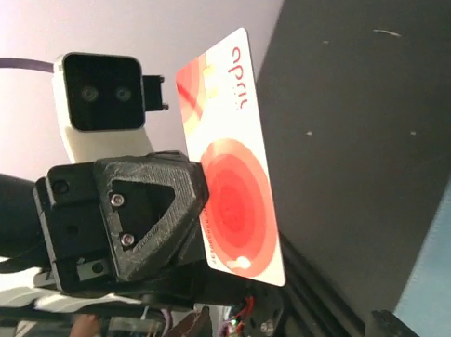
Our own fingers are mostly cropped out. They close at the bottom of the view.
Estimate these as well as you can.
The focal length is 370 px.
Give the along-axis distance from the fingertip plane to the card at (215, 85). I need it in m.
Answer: Approx. 0.061 m.
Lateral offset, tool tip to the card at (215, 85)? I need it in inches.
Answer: 1.0 in left.
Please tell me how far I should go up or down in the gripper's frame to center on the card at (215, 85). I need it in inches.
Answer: 2.1 in up.
